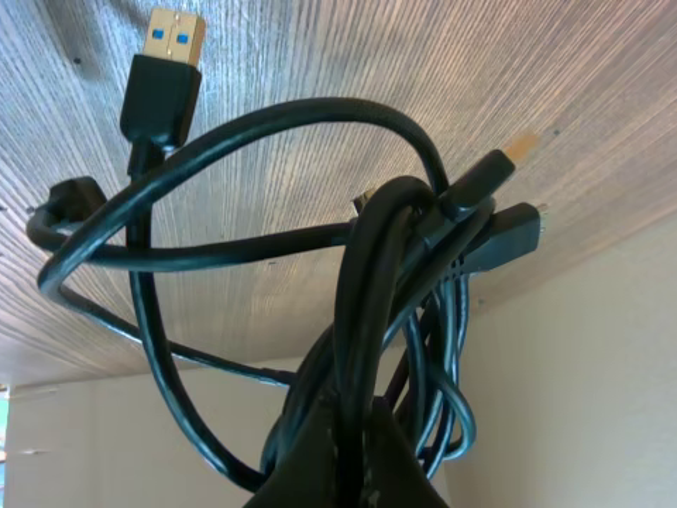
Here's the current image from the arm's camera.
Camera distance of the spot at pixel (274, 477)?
6.2 centimeters.
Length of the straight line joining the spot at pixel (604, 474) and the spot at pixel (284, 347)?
50.5 centimeters.
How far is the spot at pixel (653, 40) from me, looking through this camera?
20.0 centimeters.
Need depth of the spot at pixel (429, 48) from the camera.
18.8 centimeters.
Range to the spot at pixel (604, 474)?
52.6 centimeters.
